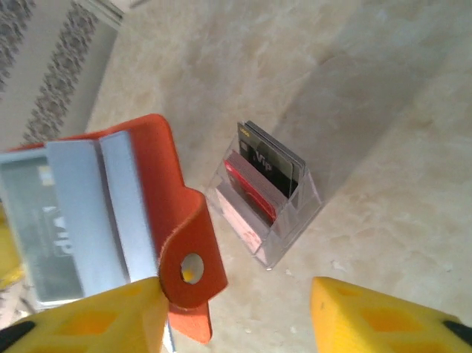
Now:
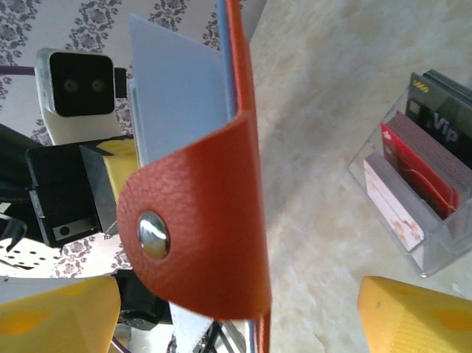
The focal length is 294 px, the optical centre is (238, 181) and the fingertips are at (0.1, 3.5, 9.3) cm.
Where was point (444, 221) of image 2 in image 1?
[270, 227]
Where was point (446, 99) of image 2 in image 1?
[260, 142]
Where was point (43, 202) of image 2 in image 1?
out of view
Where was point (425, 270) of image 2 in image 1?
[269, 264]
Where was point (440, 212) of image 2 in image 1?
[269, 221]
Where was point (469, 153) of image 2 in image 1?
[279, 179]
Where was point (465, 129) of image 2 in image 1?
[274, 163]
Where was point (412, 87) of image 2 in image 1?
[240, 132]
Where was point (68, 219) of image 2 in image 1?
out of view
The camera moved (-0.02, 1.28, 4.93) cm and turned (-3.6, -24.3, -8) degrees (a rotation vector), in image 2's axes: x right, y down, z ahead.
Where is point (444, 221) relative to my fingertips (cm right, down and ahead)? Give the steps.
In image 1: (270, 227)
Lens distortion: too large to triangulate
Estimated depth: about 19.1 cm
Right of the camera: about 13.6 cm
Down from the camera: about 2.7 cm
From the fingertips = (right, down, depth) - fingertips = (13.6, 2.7, 19.1) - (0.1, 3.5, 9.3) = (13.5, -0.8, 9.8) cm
Between the fingers? no
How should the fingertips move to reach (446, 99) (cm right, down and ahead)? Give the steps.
In image 1: (260, 142)
Lens distortion: small, but the point shifts too little to triangulate reliably
Estimated depth: about 19.5 cm
Right of the camera: about 14.0 cm
Down from the camera: about -5.5 cm
From the fingertips = (right, down, depth) - fingertips = (14.0, -5.5, 19.5) - (0.1, 3.5, 9.3) = (13.9, -9.0, 10.2) cm
Between the fingers? no
